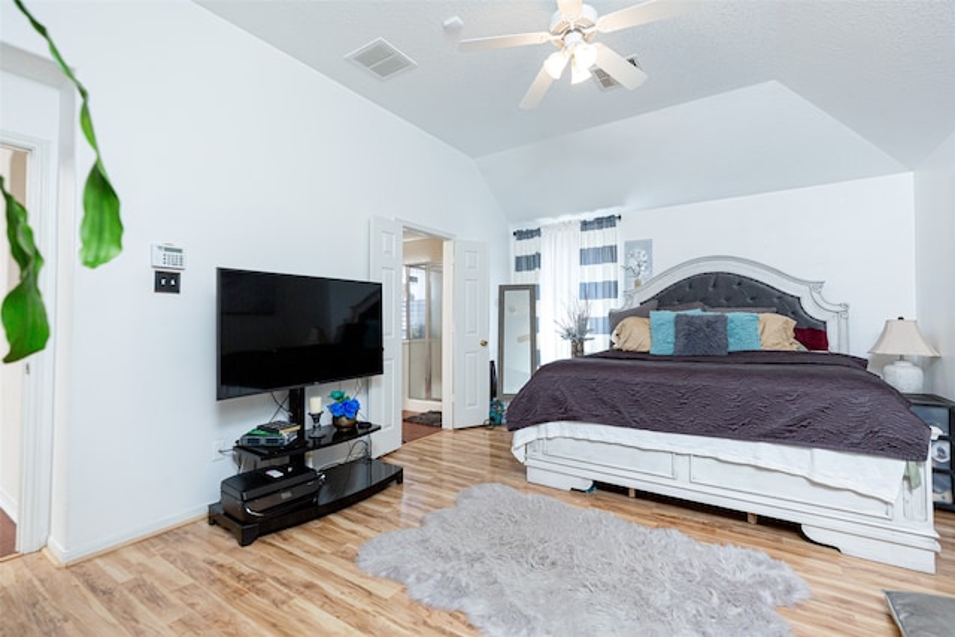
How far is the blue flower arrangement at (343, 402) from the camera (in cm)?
306.2
